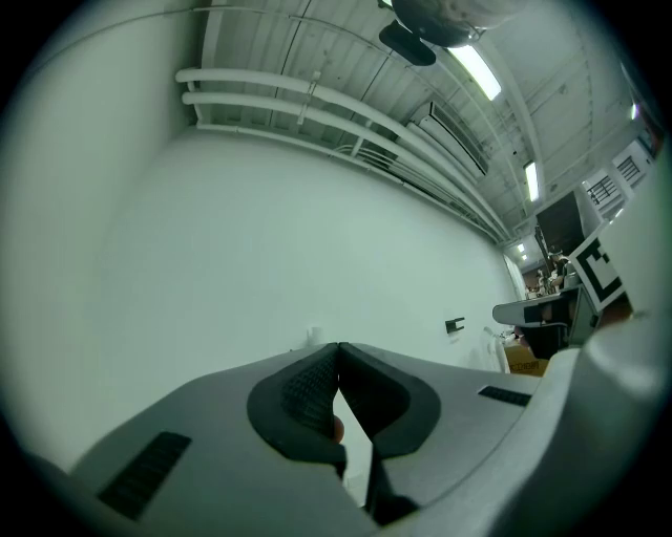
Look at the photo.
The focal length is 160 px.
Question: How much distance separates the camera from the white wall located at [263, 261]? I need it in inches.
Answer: About 27.8 in.

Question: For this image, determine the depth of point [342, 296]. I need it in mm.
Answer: About 807 mm.

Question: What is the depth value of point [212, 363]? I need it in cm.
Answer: About 45.8 cm.

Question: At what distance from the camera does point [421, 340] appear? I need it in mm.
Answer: About 912 mm.

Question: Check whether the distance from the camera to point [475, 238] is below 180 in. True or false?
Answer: True.

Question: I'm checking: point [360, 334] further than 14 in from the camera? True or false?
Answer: True.

